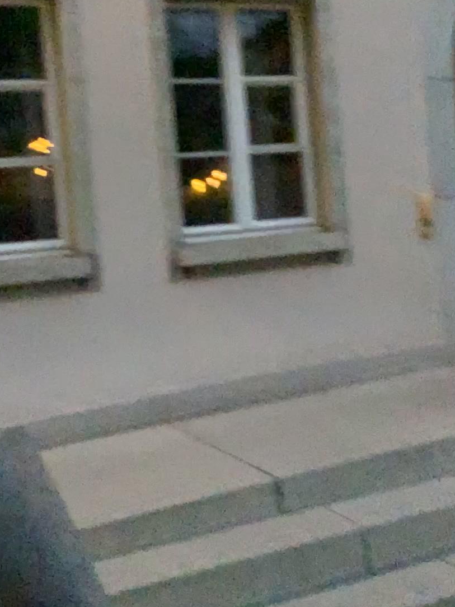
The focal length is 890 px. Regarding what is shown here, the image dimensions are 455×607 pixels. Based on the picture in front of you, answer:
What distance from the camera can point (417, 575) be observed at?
3225 mm

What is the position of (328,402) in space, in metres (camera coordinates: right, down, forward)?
(0.50, 0.49, 4.52)

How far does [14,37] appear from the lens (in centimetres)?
440

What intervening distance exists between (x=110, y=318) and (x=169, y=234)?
1.69ft

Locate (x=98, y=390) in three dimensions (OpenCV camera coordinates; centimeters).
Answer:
(-63, 42, 442)

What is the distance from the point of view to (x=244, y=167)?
4.86 meters

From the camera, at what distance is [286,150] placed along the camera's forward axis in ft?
16.1

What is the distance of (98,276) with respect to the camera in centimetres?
440

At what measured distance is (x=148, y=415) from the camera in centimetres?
447

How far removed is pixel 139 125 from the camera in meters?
4.43

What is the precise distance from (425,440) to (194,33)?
2426 millimetres

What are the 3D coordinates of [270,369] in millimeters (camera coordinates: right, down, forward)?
(225, 343, 4796)

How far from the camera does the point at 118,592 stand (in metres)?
3.03

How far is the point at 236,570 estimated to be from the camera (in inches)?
124
